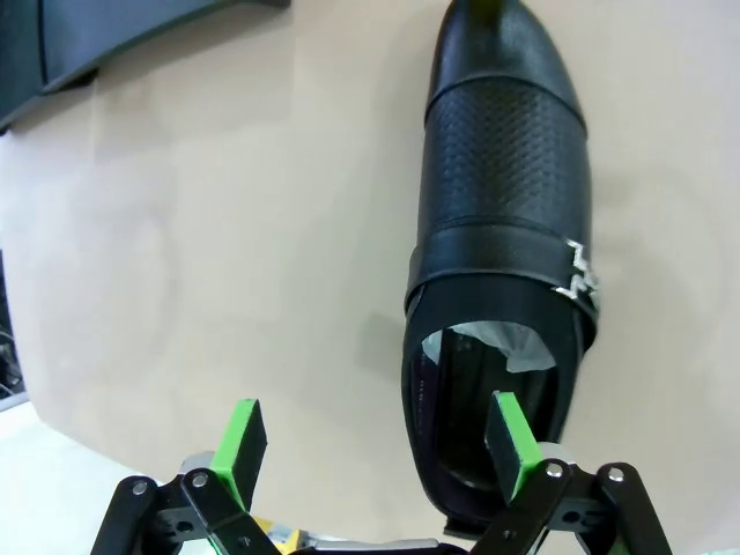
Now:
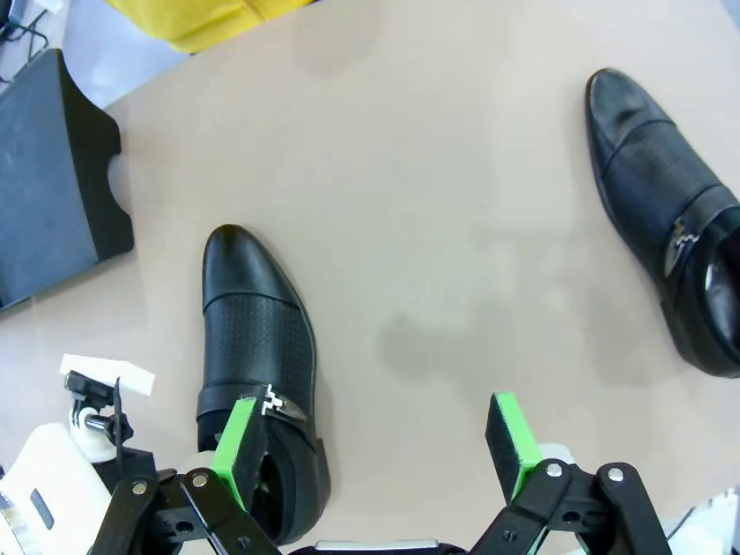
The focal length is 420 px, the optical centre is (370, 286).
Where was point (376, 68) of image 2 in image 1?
out of view
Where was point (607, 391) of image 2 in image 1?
out of view
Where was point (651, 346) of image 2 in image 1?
out of view
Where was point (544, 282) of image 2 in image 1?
out of view
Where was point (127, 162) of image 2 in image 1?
out of view
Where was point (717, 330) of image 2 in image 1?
out of view
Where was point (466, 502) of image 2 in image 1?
[688, 471]
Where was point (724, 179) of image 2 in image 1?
out of view
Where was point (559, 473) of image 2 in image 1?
on the gripper
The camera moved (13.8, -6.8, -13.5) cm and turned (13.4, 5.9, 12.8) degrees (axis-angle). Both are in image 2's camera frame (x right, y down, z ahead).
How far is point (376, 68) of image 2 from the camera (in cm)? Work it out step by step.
Same point in image 1: out of view, so can't triangulate
Estimated depth ≈ 35.2 cm
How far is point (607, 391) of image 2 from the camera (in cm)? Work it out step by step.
Same point in image 1: out of view, so can't triangulate
Estimated depth ≈ 31.2 cm
